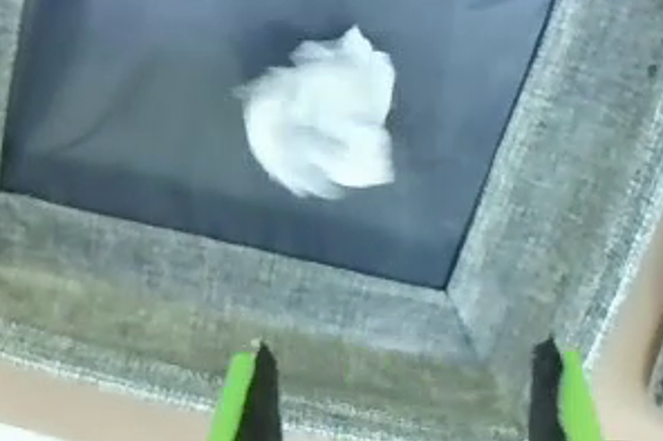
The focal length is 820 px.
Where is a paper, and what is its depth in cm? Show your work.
Location: (323, 110)
Edge pixels: (303, 44), (346, 192)
Apparent size = √((346 - 303)² + (192 - 44)²) = 154 px
Physical size ≈ 6.1 cm
Depth = focal length · physical size / apparent size = 820 · 6.1 / 154 = 32.5 cm
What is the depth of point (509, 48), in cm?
32.3
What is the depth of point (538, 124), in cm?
33.4
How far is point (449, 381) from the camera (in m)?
0.346
